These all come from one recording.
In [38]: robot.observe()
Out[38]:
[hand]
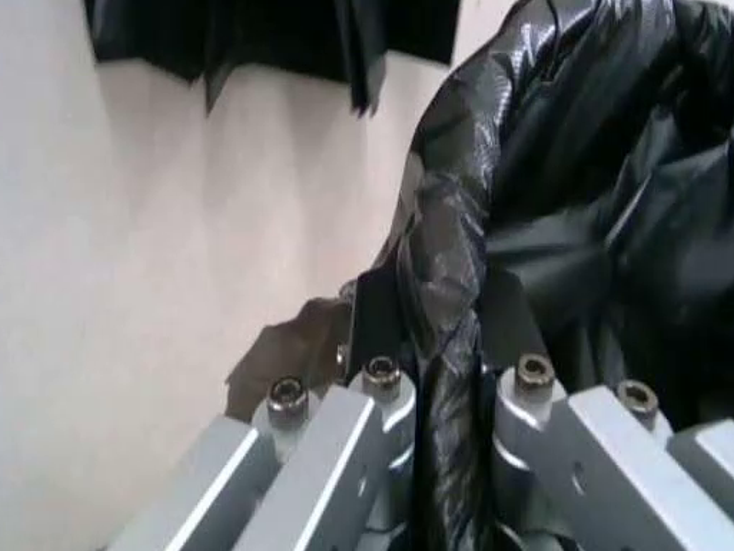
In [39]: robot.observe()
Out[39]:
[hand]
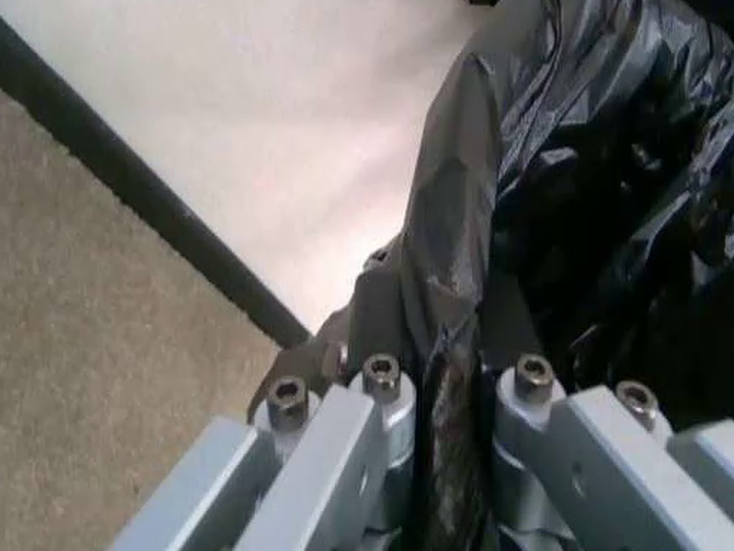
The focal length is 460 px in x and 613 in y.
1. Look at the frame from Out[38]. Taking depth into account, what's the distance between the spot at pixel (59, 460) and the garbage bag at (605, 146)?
around 46.0 cm
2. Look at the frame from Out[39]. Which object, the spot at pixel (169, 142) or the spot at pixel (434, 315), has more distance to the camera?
the spot at pixel (169, 142)
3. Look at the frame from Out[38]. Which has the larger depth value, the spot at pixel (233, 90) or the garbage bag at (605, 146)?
the spot at pixel (233, 90)
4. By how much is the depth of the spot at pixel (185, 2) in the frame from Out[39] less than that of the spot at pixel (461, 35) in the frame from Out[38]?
10.9 cm
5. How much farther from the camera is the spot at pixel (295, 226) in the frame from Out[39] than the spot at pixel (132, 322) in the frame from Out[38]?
11.9 cm
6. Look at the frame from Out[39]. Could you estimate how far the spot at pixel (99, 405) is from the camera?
around 45.0 cm
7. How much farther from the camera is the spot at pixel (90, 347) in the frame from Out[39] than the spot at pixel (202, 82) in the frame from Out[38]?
8.8 cm
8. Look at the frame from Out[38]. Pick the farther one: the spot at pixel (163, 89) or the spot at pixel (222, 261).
the spot at pixel (222, 261)
